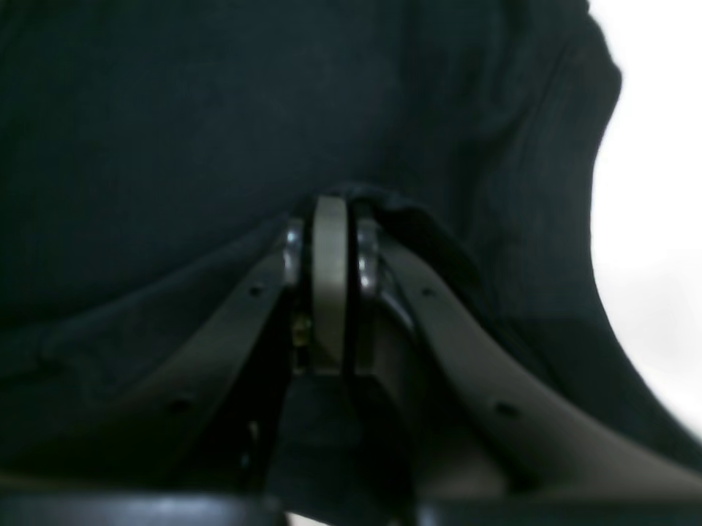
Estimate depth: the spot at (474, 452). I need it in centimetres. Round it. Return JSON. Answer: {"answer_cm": 5}
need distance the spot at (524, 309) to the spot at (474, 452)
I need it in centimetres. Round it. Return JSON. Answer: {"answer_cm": 10}
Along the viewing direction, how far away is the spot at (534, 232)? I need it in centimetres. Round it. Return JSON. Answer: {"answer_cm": 15}
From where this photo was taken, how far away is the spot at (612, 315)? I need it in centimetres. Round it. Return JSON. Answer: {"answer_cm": 15}
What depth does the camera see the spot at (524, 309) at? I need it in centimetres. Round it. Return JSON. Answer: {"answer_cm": 15}
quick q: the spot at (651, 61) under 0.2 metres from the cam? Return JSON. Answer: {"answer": true}
